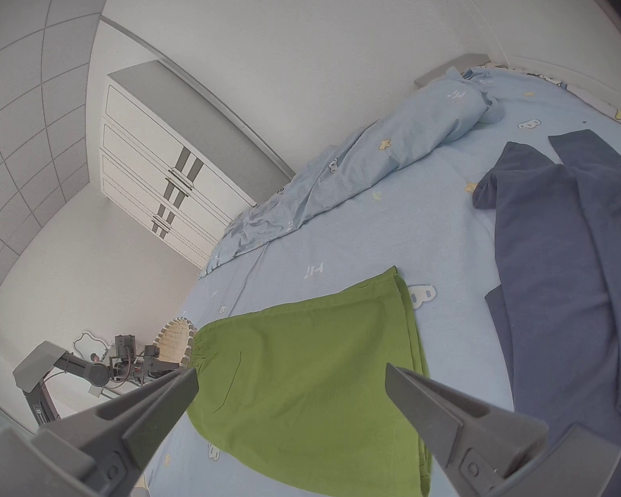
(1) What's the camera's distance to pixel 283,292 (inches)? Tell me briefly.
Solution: From where the picture was taken, pixel 283,292 is about 18 inches away.
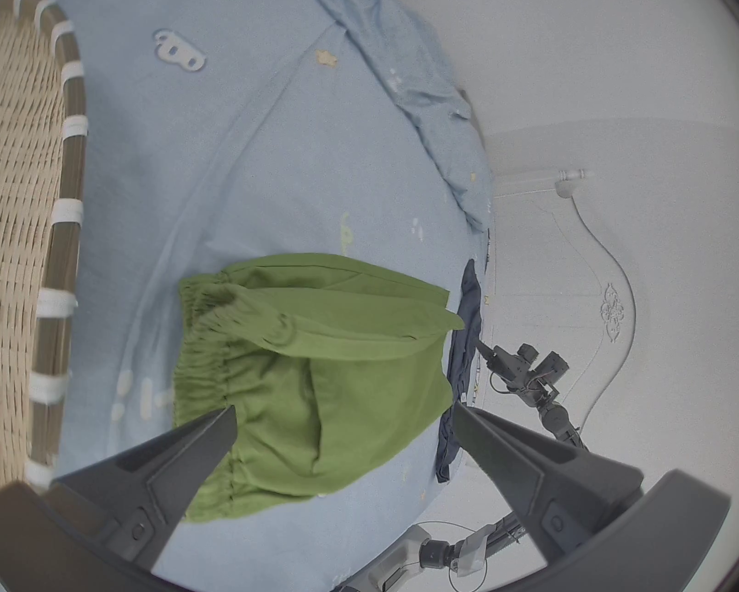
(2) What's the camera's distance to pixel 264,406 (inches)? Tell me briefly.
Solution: From where the picture was taken, pixel 264,406 is about 5 inches away.
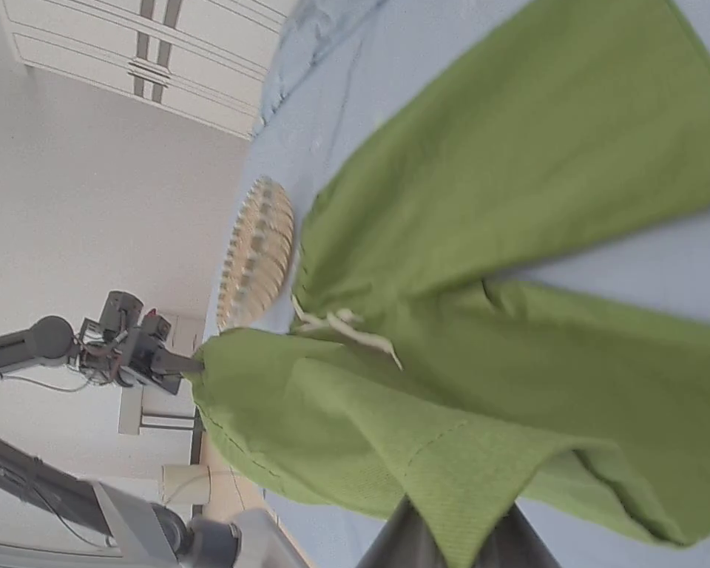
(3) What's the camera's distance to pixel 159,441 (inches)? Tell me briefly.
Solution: From where the picture was taken, pixel 159,441 is about 129 inches away.
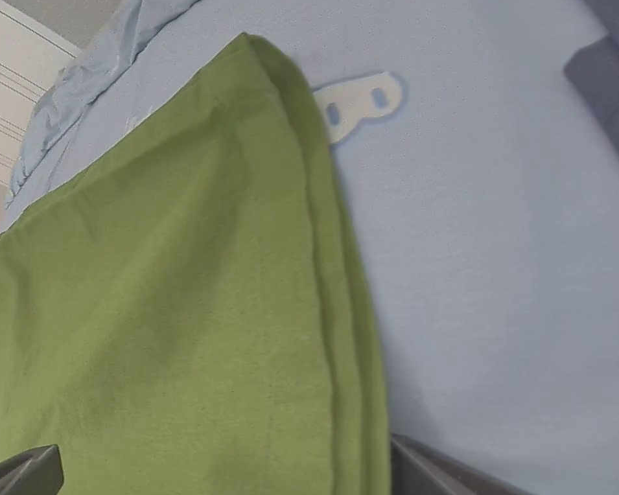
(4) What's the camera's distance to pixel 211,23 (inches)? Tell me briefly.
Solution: From where the picture was taken, pixel 211,23 is about 11 inches away.
